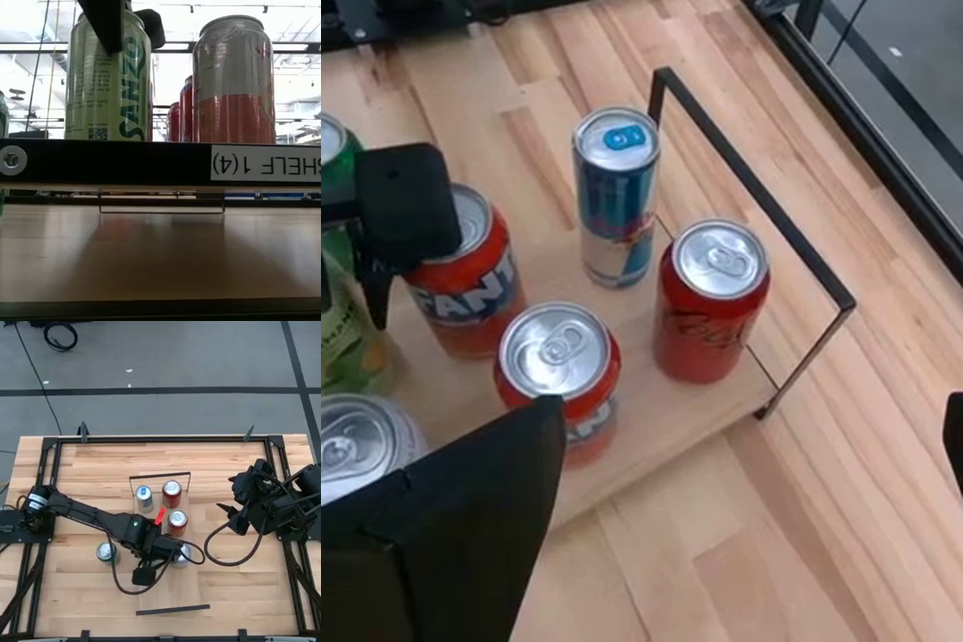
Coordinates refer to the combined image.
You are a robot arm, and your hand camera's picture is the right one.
<question>Checking: how far is the red-white can at pixel (559, 362) from the silver-topped can at pixel (338, 446)?</question>
<answer>0.104 m</answer>
<question>Would the blue-white can at pixel (612, 186) make it through a 0.099 m-wide passage?</question>
<answer>Yes</answer>
<question>Pick the nearer of the red-white can at pixel (559, 362) and the blue-white can at pixel (612, 186).</question>
<answer>The red-white can</answer>
